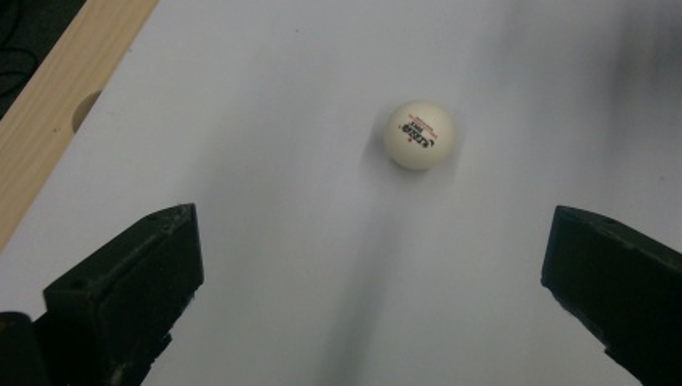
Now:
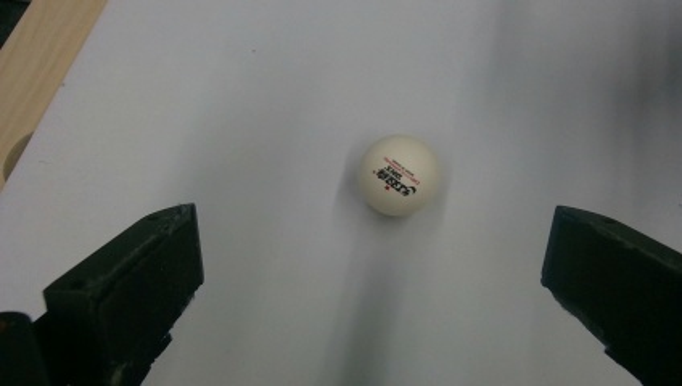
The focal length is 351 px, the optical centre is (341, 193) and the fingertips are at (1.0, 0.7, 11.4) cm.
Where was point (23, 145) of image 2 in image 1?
[90, 103]
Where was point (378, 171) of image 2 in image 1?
[403, 125]
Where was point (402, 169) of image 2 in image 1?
[424, 124]
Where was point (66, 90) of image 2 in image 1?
[132, 56]
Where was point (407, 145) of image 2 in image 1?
[428, 108]
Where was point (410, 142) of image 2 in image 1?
[431, 105]
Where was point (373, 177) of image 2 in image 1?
[399, 131]
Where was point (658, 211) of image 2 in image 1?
[644, 182]
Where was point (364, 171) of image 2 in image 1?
[391, 126]
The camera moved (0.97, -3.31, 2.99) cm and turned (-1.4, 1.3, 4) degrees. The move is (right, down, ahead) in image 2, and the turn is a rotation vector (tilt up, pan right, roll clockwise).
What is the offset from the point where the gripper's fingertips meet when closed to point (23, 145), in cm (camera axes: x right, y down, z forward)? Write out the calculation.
Match in image 1: (90, 103)
Lens distortion: small
Without the rotation = (90, 103) rotated by (1.4, -1.3, -4) degrees = (70, 111)
Disparity in x = 70 − 23 = 47 px
Pixels from centre = 70 − 341 = -271 px
Depth = (focal length × move right − pixels from centre × move ahead) / disparity = (351 × 0.97 − (-271) × 2.99) / 47 = (340.47 − (-810.29)) / 47 = 1150.76 / 47 = 24.5 cm
Right of the camera ≈ -22.5 cm
Down from the camera ≈ -3.4 cm
From the fingertips = (right, down, depth) − fingertips = (-22.5, -3.4, 24.5) − (1.0, 0.7, 11.4) = (-23.5, -4.1, 13.1) cm
Would the fingertips close on that exact spot? no
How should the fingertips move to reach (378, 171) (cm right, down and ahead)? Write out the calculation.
Match in image 1: (403, 125)
Lens distortion: small
Without the rotation = (403, 125) rotated by (1.4, -1.3, -4) degrees = (390, 112)
Disparity in y = 112 − 171 = -59 px
Pixels from centre = 112 − 193 = -81 px
Depth = (focal length × move down − pixels from centre × move ahead) / disparity = (351 × (-3.31) − (-81) × 2.99) / (-59) = (-1161.81 − (-242.19)) / (-59) = -919.62 / (-59) = 15.6 cm
Right of the camera = (x − centre x) × depth / focal length = (378 − 341) × 15.6 / 351 = 1.6 cm
Down from the camera = (y − centre y) × depth / focal length = (171 − 193) × 15.6 / 351 = -1.0 cm
From the fingertips = (right, down, depth) − fingertips = (1.6, -1.0, 15.6) − (1.0, 0.7, 11.4) = (0.6, -1.7, 4.2) cm
Would the fingertips close on that exact spot? no
